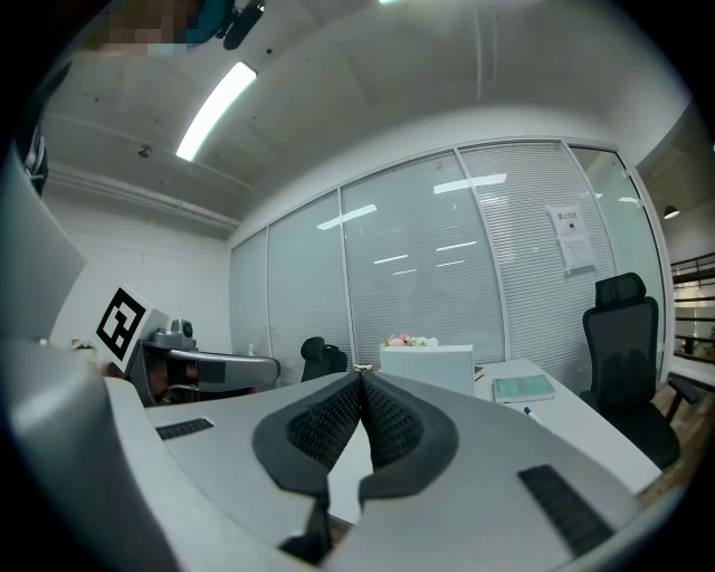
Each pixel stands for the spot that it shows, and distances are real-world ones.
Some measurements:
(1) The point at column 287, row 320 from the point at column 470, row 230, distance? Round it.
Solution: ~6 feet
(2) How far into the scene is the point at column 470, row 230, counting from the camera? Round it.
Solution: ~3 feet
(3) How far away does the point at column 351, row 168 sit from the point where this was shot? Round it.
Solution: ~5 feet
(4) camera to the point at column 440, row 267 distance pls
Round it.
Solution: ~4 feet
(5) Of the point at column 299, row 190 and the point at column 242, row 223, which one is farther from the camera?
Solution: the point at column 242, row 223
(6) Please identify which of the point at column 484, row 383 and the point at column 287, row 320 is nearest the camera.
Solution: the point at column 484, row 383
